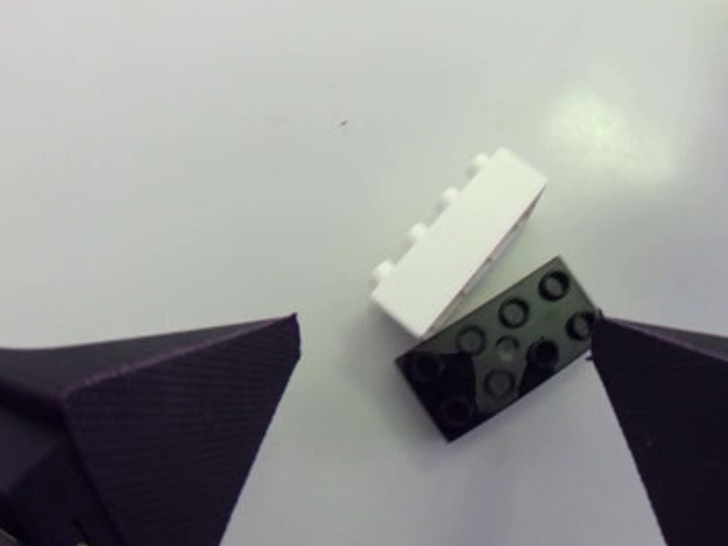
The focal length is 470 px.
distance camera to point x=487, y=102: 17.9 centimetres
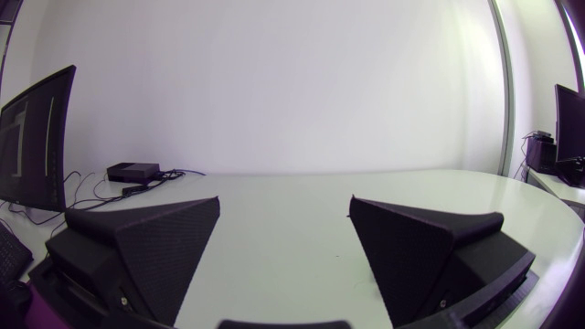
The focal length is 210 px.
distance camera to point x=297, y=264: 31.2 centimetres
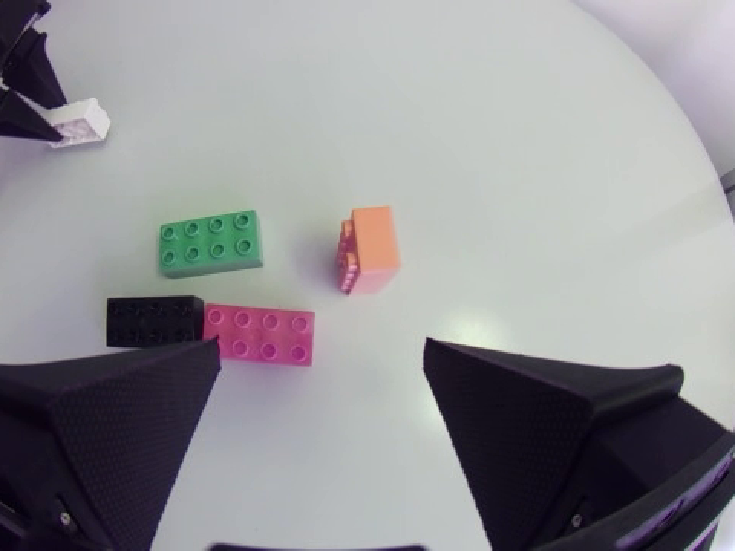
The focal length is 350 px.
distance camera to the orange brick at x=372, y=250: 15.7 centimetres
